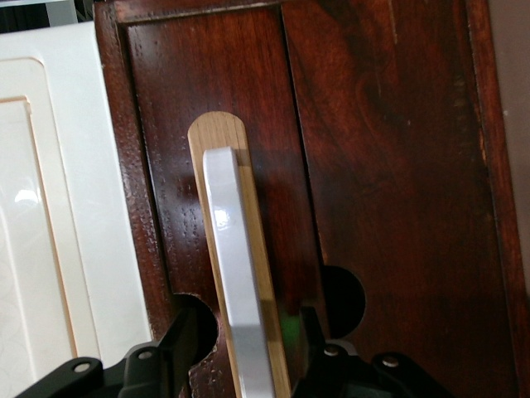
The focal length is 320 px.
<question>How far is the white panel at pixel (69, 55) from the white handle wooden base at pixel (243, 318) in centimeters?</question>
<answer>15.3 centimetres</answer>
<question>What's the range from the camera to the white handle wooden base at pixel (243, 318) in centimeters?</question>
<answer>13.6 centimetres</answer>
